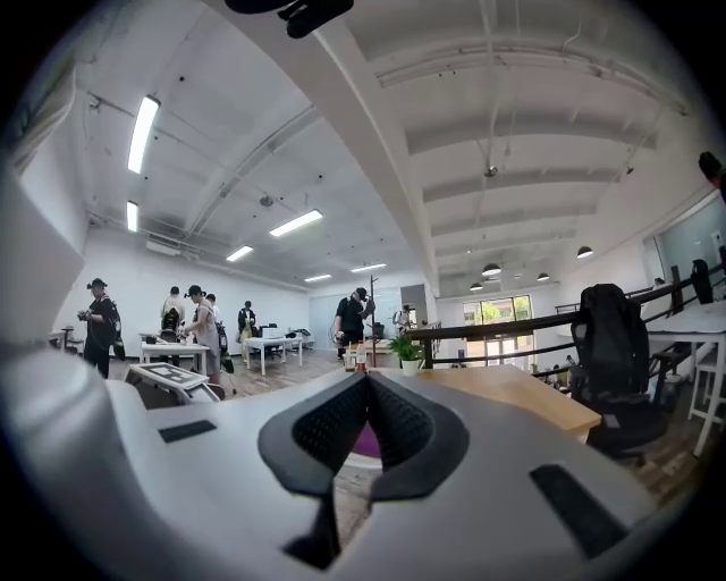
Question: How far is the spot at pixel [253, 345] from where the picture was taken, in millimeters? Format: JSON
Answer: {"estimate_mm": 3124}

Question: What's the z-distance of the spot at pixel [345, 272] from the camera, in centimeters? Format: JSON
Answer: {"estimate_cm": 673.1}

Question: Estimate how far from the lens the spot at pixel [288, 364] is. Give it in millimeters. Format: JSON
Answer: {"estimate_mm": 3954}

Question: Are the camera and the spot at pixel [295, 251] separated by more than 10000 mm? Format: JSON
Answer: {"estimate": false}

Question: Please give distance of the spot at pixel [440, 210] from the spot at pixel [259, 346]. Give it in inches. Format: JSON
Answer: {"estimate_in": 197.8}

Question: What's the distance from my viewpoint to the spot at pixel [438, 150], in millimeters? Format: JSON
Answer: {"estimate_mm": 2218}

